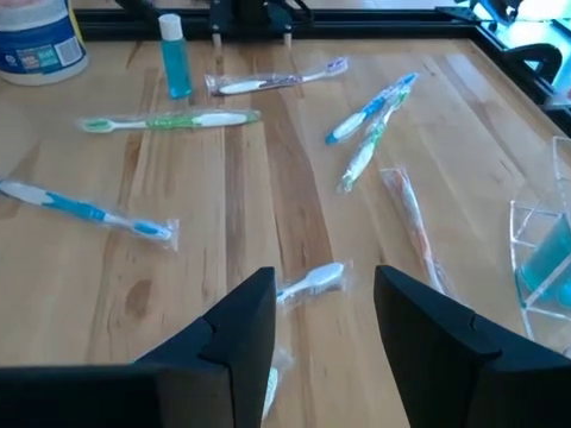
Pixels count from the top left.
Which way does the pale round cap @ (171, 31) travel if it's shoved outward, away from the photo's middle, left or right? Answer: left
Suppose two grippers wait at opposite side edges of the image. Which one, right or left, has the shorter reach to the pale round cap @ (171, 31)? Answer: left
